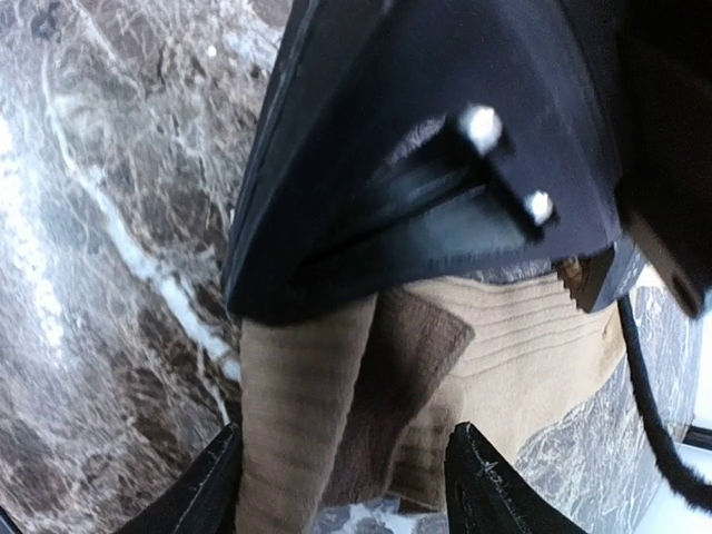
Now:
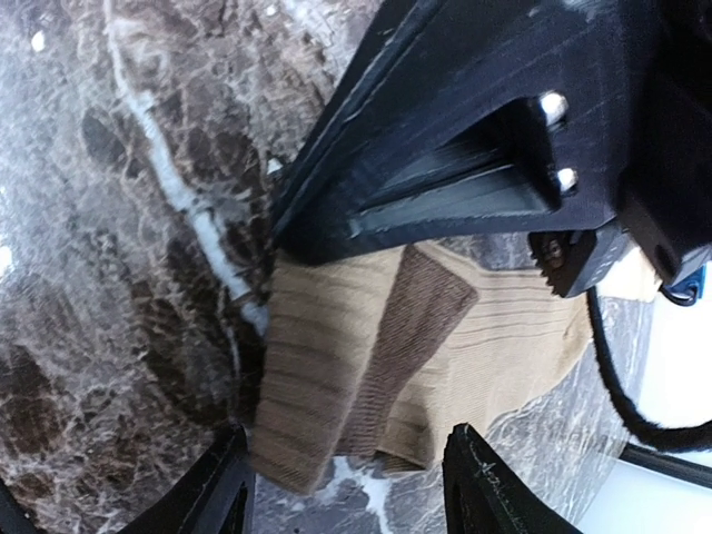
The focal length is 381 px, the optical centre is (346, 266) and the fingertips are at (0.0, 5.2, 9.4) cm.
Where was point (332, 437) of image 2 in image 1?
[319, 485]
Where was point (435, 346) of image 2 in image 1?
[429, 391]
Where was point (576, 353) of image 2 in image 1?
[618, 351]
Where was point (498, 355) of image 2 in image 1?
[525, 373]
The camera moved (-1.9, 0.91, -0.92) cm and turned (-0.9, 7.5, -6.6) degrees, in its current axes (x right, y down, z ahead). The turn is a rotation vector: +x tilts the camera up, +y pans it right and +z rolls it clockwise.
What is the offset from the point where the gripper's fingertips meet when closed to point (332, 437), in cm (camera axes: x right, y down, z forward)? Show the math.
Same point in image 1: (319, 485)
Lens distortion: large, but it mostly cancels out here
Corrected for the turn = (319, 485) rotated by (0.9, -7.5, 6.6) degrees = (243, 474)
Shift in x = 243 - 332 = -89 px
Pixels from centre = 243 - 346 = -103 px
Depth = (focal length * move right - pixels from centre * move ahead) / shift = (381 * (-1.9) - (-103) * (-0.92)) / (-89) = (-723.9 - 94.76) / (-89) = -818.66 / (-89) = 9.2 cm
Right of the camera ≈ -0.4 cm
Down from the camera ≈ 4.4 cm
From the fingertips = (right, down, depth) - fingertips = (-0.4, 4.4, 9.2) - (0.0, 5.2, 9.4) = (-0.4, -0.8, -0.2) cm
If I closed now, would that point be between the fingertips? yes
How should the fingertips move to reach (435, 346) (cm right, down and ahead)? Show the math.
Same point in image 1: (429, 391)
Lens distortion: small
Corrected for the turn = (429, 391) rotated by (0.9, -7.5, 6.6) degrees = (364, 388)
Shift in x = 364 - 435 = -71 px
Pixels from centre = 364 - 346 = 18 px
Depth = (focal length * move right - pixels from centre * move ahead) / shift = (381 * (-1.9) - 18 * (-0.92)) / (-71) = (-723.9 - (-16.56)) / (-71) = -707.34 / (-71) = 10.0 cm
Right of the camera = (x - centre x) * depth / focal length = (435 - 346) * 10.0 / 381 = 2.3 cm
Down from the camera = (y - centre y) * depth / focal length = (346 - 266) * 10.0 / 381 = 2.1 cm
From the fingertips = (right, down, depth) - fingertips = (2.3, 2.1, 10.0) - (0.0, 5.2, 9.4) = (2.3, -3.1, 0.6) cm
If I closed now, would that point be between the fingertips? no
